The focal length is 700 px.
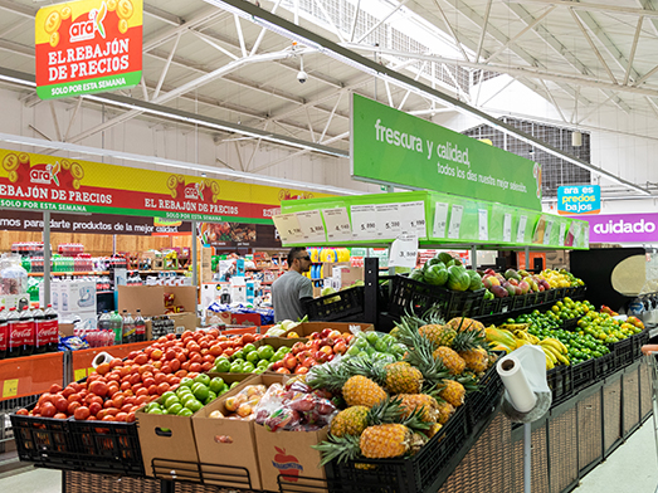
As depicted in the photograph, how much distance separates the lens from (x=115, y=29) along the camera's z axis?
228 inches

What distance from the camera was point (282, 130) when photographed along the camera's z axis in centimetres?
2096

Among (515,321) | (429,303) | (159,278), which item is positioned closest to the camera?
(429,303)

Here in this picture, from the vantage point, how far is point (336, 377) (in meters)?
2.81

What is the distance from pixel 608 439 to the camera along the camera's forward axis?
195 inches

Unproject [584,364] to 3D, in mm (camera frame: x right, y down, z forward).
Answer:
(1659, 766, 4326)

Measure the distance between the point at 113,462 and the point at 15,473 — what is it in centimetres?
265

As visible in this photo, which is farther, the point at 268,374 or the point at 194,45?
the point at 194,45

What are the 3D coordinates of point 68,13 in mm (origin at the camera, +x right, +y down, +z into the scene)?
(-2064, -1877, 6070)

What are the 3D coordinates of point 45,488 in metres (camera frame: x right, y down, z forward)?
(-1.87, 1.63, 4.93)

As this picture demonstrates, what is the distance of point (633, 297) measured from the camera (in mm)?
6619

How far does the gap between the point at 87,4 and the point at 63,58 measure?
1.62ft

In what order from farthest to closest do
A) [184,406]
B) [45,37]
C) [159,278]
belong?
[159,278]
[45,37]
[184,406]

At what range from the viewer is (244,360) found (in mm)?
3669

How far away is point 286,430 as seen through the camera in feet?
8.59

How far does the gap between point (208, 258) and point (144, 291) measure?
5.84 meters

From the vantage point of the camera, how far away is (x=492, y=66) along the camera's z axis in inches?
452

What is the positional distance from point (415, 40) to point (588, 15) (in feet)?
20.9

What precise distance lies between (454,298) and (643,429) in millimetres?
2958

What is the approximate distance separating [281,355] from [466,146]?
288 cm

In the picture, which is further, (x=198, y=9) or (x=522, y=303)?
(x=198, y=9)

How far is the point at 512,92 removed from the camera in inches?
885

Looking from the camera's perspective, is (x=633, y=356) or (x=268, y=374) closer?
(x=268, y=374)
